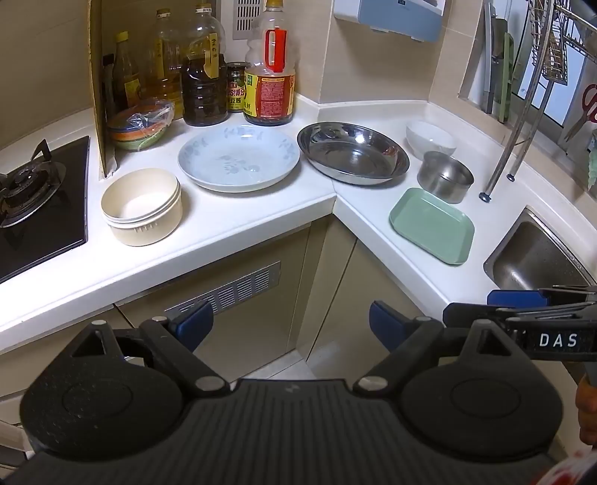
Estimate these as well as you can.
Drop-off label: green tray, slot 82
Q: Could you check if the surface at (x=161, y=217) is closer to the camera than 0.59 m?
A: yes
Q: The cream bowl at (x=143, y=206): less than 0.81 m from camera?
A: yes
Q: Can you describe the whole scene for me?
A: A white corner counter with beige cabinets below holds several bowls, a large pale plate, a shiny metal pan and a green tray. Bottles of sauce and oil stand at the back, with a stove burner on the left and a metal sink on the right. Dark gripper parts fill the bottom of the view.
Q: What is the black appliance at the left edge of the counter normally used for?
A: Cooking food
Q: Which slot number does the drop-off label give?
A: The label gives slot 82.
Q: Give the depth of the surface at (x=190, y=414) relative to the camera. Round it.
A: around 0.05 m
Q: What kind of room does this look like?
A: A kitchen
